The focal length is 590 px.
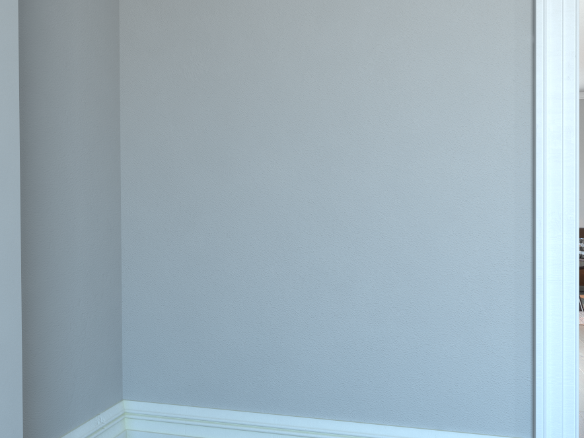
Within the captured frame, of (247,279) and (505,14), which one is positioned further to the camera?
(247,279)

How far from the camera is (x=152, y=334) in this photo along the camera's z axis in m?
2.31

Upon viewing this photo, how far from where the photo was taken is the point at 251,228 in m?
2.19

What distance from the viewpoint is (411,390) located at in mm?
2058

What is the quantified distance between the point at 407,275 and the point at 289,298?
0.44 m

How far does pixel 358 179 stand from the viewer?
209 centimetres

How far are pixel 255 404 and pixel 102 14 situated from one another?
5.19 feet

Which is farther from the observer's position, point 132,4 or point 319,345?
point 132,4

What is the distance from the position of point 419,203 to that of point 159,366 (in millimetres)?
1183

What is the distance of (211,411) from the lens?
224cm

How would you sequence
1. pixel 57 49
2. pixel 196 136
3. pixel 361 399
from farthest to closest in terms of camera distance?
pixel 196 136 → pixel 361 399 → pixel 57 49

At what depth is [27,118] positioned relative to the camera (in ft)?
5.90

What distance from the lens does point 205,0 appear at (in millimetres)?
2222

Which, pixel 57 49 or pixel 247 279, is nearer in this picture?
pixel 57 49

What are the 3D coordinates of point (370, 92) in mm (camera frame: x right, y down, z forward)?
(276, -448, 2073)

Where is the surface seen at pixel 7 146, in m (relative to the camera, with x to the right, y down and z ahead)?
(-0.66, -0.17, 1.33)

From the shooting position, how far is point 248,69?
86.0 inches

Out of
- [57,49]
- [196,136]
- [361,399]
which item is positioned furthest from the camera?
[196,136]

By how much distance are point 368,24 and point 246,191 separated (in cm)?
74

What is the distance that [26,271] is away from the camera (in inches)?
70.7

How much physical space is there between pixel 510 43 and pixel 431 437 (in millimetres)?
1353

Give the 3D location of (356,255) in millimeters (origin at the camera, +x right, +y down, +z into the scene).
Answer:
(229, 129, 2097)

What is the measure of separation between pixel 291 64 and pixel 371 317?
3.15 feet
